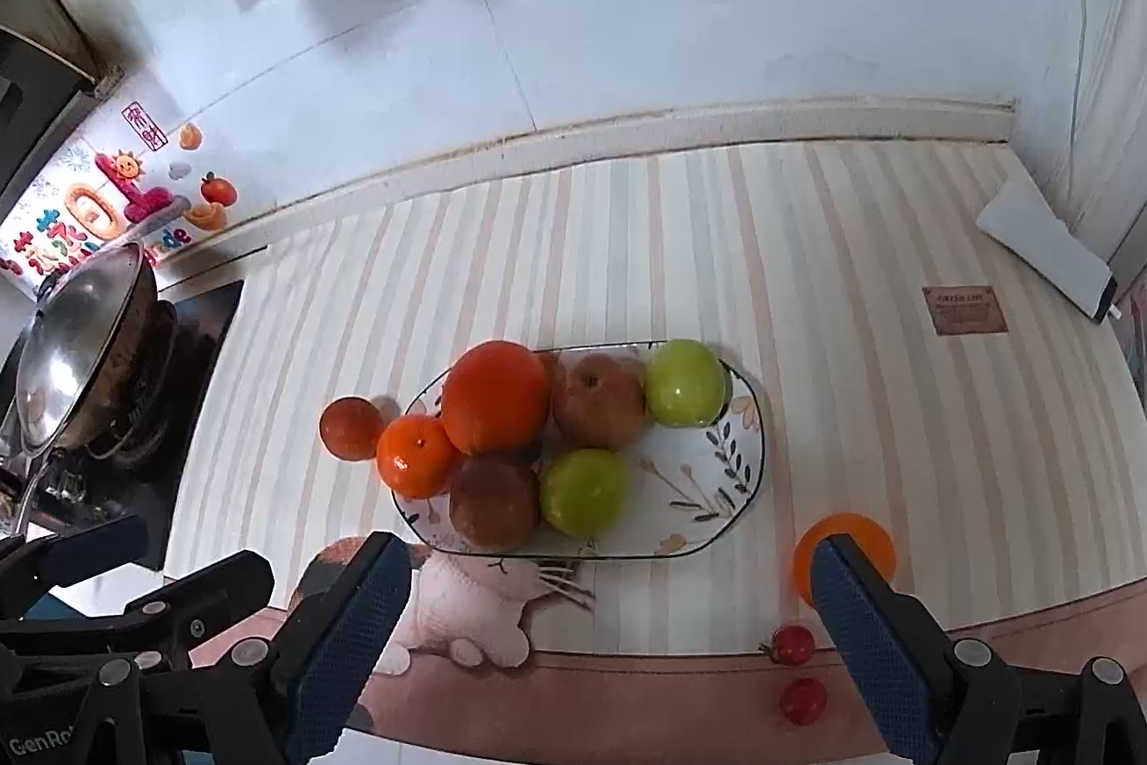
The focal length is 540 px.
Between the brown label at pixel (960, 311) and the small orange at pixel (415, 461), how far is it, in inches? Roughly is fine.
About 17 inches
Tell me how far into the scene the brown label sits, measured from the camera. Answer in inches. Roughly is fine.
About 15 inches
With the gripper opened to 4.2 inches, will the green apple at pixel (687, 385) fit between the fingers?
Yep
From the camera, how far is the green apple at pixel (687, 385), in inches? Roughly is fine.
About 13 inches
